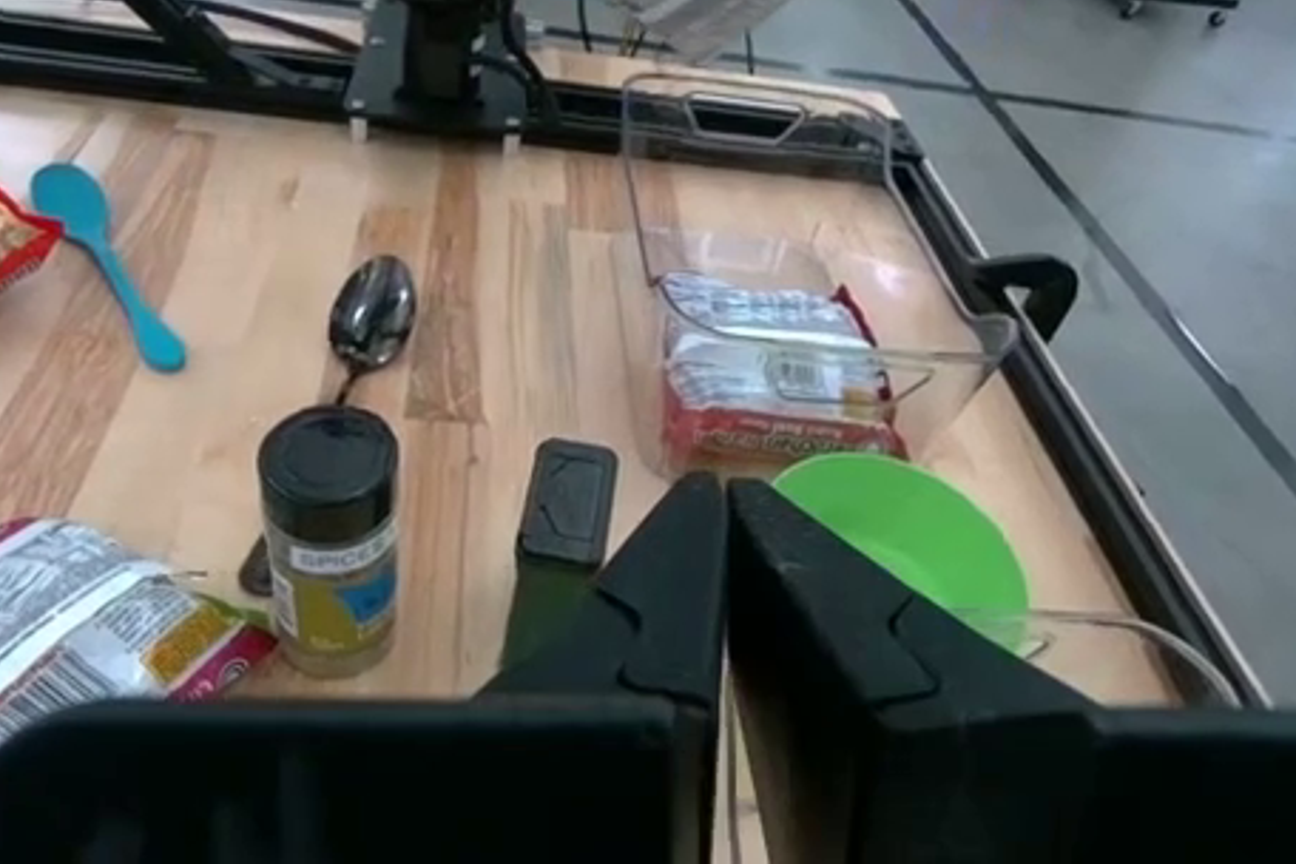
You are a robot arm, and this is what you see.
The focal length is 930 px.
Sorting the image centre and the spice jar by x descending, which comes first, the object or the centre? the centre
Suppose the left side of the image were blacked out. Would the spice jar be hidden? yes
